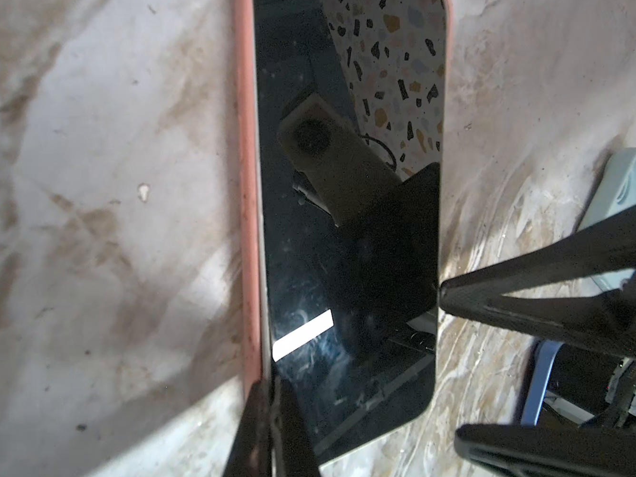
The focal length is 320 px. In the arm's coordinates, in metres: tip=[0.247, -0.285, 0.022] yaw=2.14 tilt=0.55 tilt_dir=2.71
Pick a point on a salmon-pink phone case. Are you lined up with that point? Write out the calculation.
Salmon-pink phone case: at (248, 156)
Spot straight below the gripper: (249, 370)
Error right in the picture ≈ -0.002 m
Error up in the picture ≈ 0.066 m
Picture right, in the arm's axes = (cos(yaw), sin(yaw)) = (cos(2.14), sin(2.14)) = (-0.539, 0.842)
Picture up, in the arm's axes = (-sin(yaw), cos(yaw)) = (-0.842, -0.539)
Move = error right × picture right + error up × picture up = -0.002 × (-0.539, 0.842) + 0.066 × (-0.842, -0.539) = (-0.054, -0.037) m
Goal = tip + move = (0.247, -0.285) + (-0.054, -0.037) = (0.193, -0.322) m
Distance to move = √((-0.054)² + (-0.037)²) = 0.065 m
Lined up (within 0.02 m)? 0.065 ≥ 0.02, so no
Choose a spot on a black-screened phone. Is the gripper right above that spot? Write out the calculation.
Black-screened phone: at (344, 224)
Spot straight below the gripper: (249, 370)
Error right in the picture ≈ 0.029 m
Error up in the picture ≈ 0.045 m
Picture right, in the arm's axes = (cos(yaw), sin(yaw)) = (cos(2.14), sin(2.14)) = (-0.539, 0.842)
Picture up, in the arm's axes = (-sin(yaw), cos(yaw)) = (-0.842, -0.539)
Move = error right × picture right + error up × picture up = 0.029 × (-0.539, 0.842) + 0.045 × (-0.842, -0.539) = (-0.054, 0.000) m
Goal = tip + move = (0.247, -0.285) + (-0.054, 0.000) = (0.193, -0.285) m
Distance to move = √((-0.054)² + 0.000²) = 0.054 m
Lined up (within 0.02 m)? 0.054 ≥ 0.02, so no
